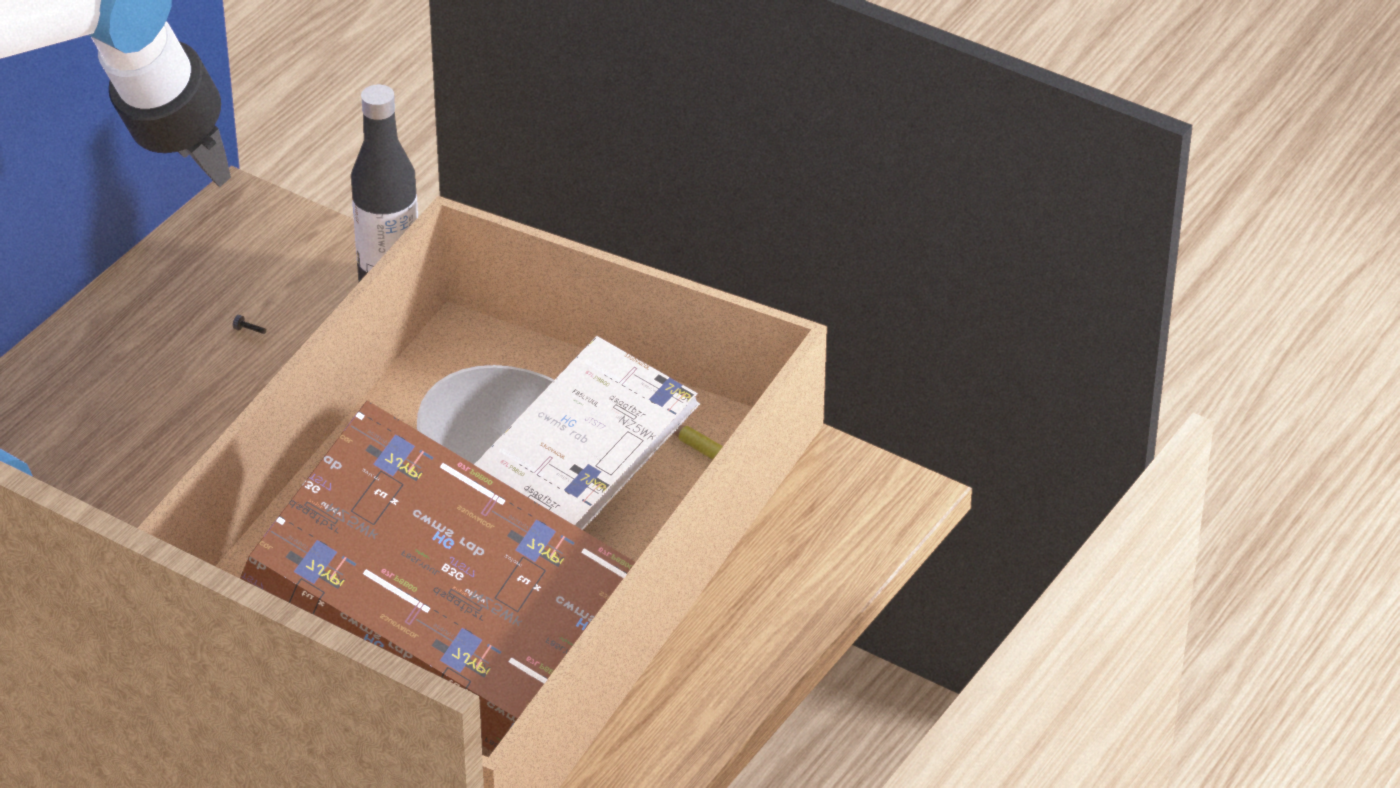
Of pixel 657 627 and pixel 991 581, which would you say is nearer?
pixel 657 627

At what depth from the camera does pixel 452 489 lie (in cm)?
319.3

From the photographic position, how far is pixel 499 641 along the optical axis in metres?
3.11

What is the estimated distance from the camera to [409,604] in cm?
310.5

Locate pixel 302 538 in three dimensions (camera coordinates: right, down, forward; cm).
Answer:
(-32.9, 11.9, 311.0)

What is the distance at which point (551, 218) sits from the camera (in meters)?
4.05

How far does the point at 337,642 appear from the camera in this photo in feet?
8.79

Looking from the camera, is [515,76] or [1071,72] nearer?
[515,76]

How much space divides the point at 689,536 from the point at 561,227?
2.992ft

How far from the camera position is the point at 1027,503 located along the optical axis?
12.735 ft

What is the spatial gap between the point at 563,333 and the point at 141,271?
1.374 ft

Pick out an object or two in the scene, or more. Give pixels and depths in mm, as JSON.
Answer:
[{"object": "box", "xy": [437, 564], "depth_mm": 3139}, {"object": "book", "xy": [589, 432], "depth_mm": 3298}]

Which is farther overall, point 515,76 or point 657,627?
point 515,76

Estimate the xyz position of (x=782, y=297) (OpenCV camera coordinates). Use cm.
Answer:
(8.6, -10.0, 391.2)

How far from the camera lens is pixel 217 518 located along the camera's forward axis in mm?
3263

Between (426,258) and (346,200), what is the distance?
1293 millimetres

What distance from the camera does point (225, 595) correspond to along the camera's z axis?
271.3 cm

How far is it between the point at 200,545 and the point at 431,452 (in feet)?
0.73
